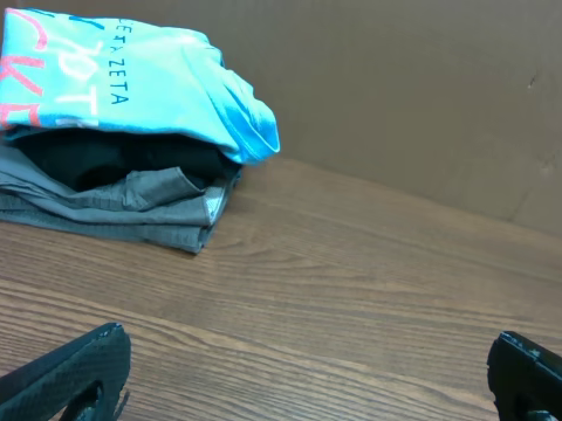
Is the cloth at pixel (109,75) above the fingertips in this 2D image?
yes
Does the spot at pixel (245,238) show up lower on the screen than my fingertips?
no
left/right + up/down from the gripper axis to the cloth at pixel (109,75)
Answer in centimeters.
18.4 centimeters to the left, 3.2 centimeters up
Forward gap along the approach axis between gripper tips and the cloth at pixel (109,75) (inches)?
approx. 11.5 inches
